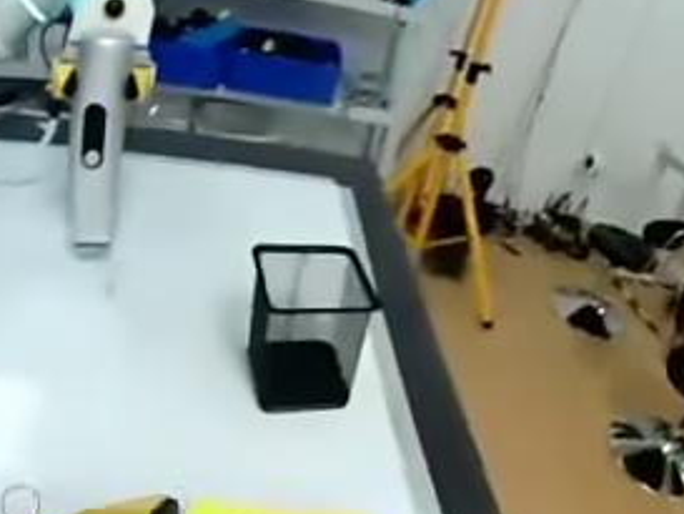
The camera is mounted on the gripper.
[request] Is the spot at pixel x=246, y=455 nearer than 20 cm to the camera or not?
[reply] No.
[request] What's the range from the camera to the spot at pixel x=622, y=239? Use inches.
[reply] I'd estimate 71.8 in.
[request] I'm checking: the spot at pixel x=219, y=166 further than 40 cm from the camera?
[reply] Yes.
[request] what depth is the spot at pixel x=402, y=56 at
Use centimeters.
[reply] I'd say 204.9 cm.
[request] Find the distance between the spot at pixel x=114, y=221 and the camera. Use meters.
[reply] I'd estimate 0.458 m.
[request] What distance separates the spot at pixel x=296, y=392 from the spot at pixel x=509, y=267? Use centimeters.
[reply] Estimated: 208.2 cm.
